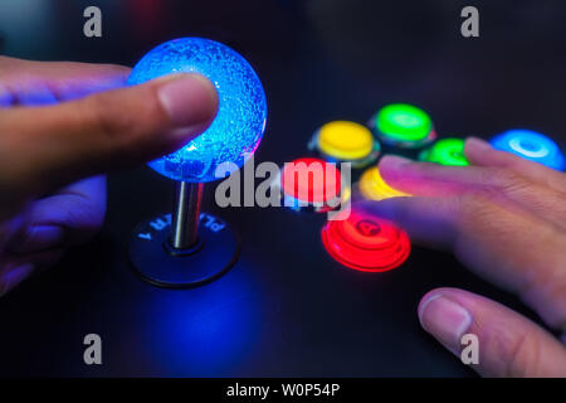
What's the as-the-crow-flies distance from the chrome joystick shaft @ (186, 215) to the illuminated blue joystick ball @ (230, 112)?
Answer: 4.5 cm.
quick check: the illuminated arcade button @ (366, 243) or the illuminated blue joystick ball @ (230, 112) closer to cam?
Answer: The illuminated blue joystick ball.
Guess how far the chrome joystick shaft @ (186, 215) is from the lens.
Answer: 23.7 cm.
Work out how far the black joystick base @ (184, 260) is from the illuminated arcade button @ (366, 243).
Answer: 6.1 cm.
Find the distance between the black joystick base @ (184, 260) and the camera.
Answer: 24.3 cm.
Give me the direct distance from the spot at (40, 289) to the spot at (20, 231).
Answer: 2.0 cm.
